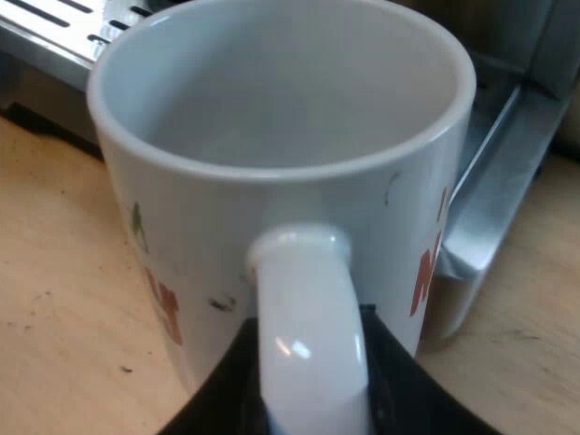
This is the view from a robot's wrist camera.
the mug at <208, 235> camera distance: 10.6 cm
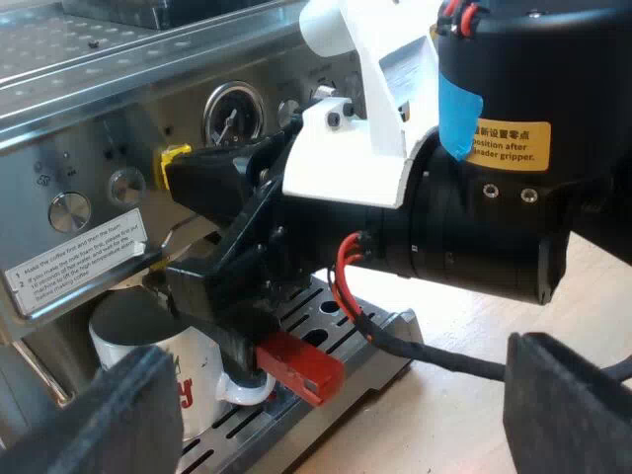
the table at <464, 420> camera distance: 50.4 cm
